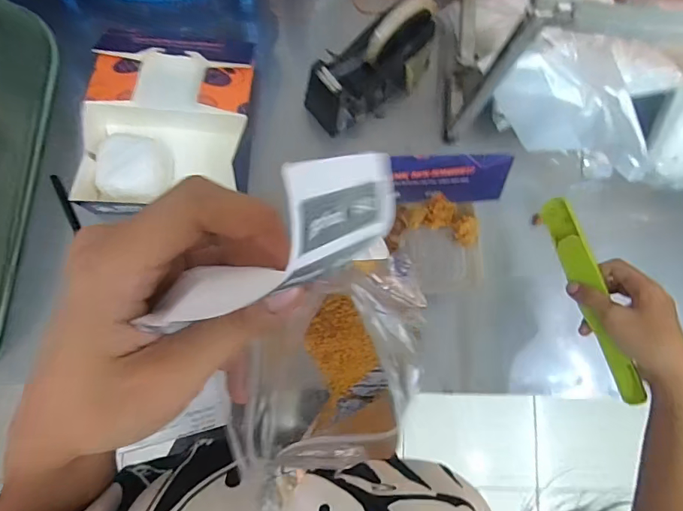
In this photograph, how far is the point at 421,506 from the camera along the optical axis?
0.264 m

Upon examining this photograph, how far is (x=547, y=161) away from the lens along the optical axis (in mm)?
554

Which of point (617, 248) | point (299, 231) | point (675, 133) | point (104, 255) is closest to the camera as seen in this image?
point (299, 231)

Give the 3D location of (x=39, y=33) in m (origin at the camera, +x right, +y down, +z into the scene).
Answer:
(-0.355, -0.261, 0.530)

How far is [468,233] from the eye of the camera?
487 millimetres

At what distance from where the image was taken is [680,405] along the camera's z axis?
1.165ft

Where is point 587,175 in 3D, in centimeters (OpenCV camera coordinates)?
(30.0, -9.7, 55.4)

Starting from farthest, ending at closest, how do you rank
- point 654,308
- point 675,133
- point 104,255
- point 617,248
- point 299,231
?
point 617,248
point 675,133
point 654,308
point 104,255
point 299,231

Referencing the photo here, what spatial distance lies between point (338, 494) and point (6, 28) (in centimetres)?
57.3

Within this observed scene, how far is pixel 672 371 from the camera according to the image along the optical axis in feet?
1.187

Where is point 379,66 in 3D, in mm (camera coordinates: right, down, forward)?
(43, -217, 522)

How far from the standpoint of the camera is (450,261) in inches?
20.11

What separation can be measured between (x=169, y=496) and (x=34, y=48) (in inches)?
20.96

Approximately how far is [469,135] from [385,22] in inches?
6.62

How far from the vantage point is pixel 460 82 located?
552 millimetres

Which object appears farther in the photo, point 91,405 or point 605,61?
point 605,61

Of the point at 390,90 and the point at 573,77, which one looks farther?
the point at 390,90

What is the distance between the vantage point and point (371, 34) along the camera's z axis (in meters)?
0.501

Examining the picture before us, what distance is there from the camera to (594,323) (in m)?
0.432

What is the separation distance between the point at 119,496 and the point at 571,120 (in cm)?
52.5

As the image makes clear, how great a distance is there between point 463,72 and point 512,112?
8.6 cm

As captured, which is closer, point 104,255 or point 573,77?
point 104,255
